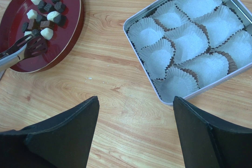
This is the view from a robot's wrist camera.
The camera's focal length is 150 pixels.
forward reach from fingertips to the chocolate seen at (40, 19) (cm) = 32.7
the dark red plate seen at (64, 42) side relative to gripper (left/right) = left
gripper advance to level with the dark red plate seen at (64, 42) (cm) = 26.0
